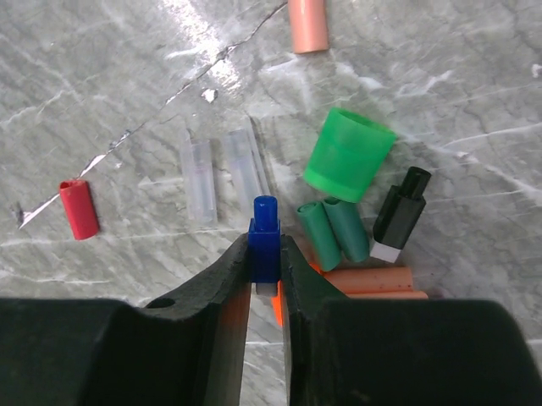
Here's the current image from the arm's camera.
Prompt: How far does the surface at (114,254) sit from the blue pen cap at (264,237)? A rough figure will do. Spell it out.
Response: eleven centimetres

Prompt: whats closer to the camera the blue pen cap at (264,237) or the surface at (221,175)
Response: the blue pen cap at (264,237)

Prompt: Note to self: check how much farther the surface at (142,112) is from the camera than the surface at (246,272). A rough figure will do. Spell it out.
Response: three centimetres

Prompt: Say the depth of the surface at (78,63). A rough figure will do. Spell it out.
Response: fifteen centimetres

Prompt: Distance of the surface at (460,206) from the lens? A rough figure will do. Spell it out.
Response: fourteen centimetres

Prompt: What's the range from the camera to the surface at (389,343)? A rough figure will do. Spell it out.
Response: three centimetres

